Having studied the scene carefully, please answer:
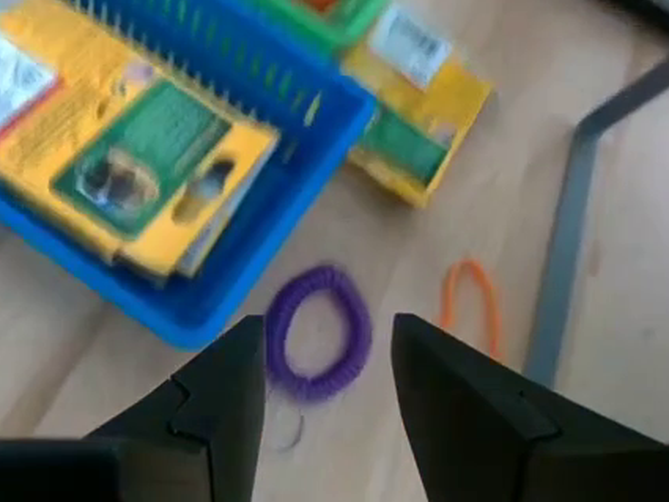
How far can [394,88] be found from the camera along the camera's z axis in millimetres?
257

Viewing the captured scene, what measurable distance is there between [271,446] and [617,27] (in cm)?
36.2

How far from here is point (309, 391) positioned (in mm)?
195

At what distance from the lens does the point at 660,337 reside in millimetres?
273

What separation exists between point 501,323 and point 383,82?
0.419 feet

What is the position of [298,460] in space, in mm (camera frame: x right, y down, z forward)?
(-14, 76, 185)

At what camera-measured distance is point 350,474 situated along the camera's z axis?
0.625 ft

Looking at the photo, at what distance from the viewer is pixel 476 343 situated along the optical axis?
23.1 cm

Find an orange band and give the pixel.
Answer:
(469, 301)

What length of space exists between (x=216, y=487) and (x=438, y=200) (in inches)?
8.34

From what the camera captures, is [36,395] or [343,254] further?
[343,254]

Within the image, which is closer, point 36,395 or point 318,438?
point 36,395

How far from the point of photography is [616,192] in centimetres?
30.2

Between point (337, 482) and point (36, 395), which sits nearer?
point (36, 395)

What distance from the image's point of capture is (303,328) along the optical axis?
20.4 cm

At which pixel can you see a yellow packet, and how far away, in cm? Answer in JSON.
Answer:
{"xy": [417, 112], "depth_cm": 25.7}

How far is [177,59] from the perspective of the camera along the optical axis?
0.20 meters

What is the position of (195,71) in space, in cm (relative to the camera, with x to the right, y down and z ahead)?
(-5.6, -7.3, 20.0)

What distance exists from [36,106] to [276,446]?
0.14 metres
